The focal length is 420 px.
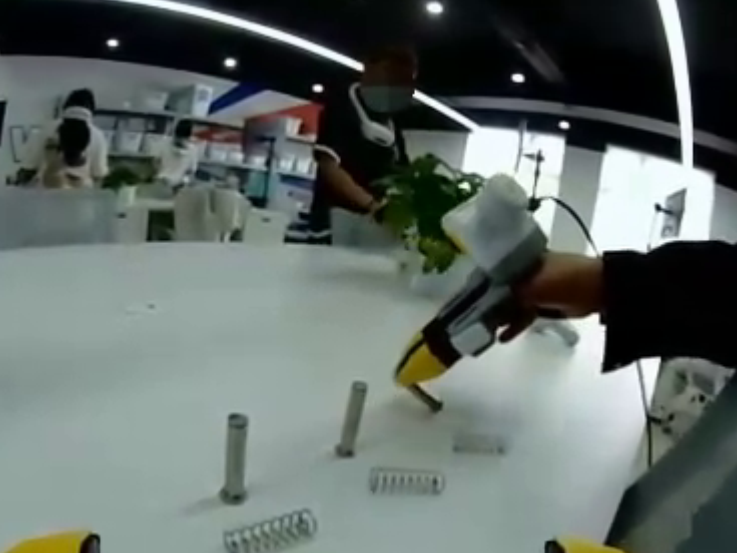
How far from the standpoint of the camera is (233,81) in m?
5.163

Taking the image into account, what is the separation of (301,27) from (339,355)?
4797 mm

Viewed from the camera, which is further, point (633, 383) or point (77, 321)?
point (633, 383)

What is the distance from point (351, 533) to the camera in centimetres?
21.4

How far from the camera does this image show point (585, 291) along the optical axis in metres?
0.328

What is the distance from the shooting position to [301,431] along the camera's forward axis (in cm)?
31.7

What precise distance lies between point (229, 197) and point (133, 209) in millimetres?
754

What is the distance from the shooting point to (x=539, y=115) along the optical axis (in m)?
5.332

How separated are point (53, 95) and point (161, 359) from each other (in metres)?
5.575

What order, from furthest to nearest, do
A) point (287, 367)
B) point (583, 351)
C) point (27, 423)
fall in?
point (583, 351)
point (287, 367)
point (27, 423)

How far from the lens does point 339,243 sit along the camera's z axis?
171.1 centimetres

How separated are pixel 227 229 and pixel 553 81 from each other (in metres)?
4.187

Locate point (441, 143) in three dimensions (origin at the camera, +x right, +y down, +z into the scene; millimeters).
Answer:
(1148, -2100, 6384)

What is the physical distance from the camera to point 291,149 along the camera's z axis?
4.860 metres

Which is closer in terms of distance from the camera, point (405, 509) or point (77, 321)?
point (405, 509)

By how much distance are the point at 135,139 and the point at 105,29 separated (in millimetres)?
1620

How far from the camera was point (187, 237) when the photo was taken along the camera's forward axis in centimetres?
288.7

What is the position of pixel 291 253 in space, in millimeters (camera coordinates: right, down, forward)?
(-234, -73, 1290)

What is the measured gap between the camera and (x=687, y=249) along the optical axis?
295 millimetres

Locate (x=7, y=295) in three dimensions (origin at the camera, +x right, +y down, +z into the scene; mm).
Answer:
(-553, 2, 484)

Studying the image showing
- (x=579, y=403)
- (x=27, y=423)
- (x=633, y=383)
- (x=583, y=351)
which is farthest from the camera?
(x=583, y=351)

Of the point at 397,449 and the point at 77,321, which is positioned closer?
the point at 397,449

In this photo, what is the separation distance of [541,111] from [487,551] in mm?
5955
